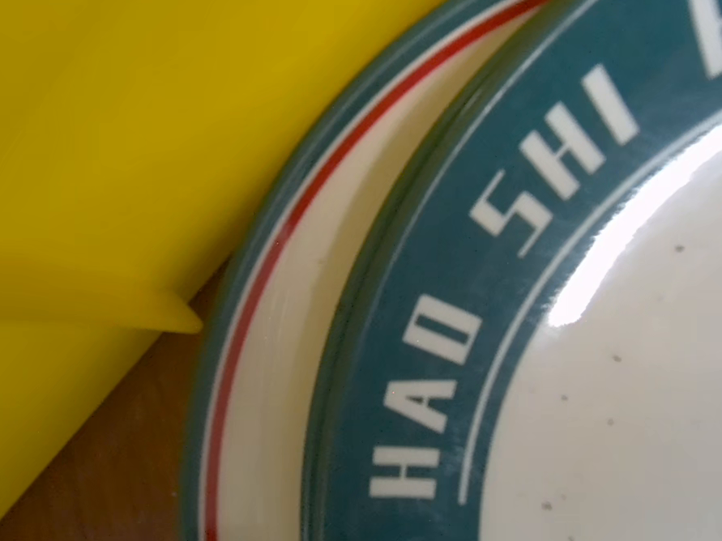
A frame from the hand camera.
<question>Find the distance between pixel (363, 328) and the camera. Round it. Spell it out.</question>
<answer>Ten centimetres</answer>
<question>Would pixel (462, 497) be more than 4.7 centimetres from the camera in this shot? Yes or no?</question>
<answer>Yes</answer>
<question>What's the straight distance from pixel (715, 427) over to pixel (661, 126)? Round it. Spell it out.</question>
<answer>Five centimetres</answer>
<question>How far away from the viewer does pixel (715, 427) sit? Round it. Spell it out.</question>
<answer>Ten centimetres</answer>
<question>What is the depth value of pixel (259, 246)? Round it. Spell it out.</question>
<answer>Ten centimetres</answer>
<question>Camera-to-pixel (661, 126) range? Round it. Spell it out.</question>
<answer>Nine centimetres</answer>
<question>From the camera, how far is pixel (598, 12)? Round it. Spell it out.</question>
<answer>Nine centimetres</answer>
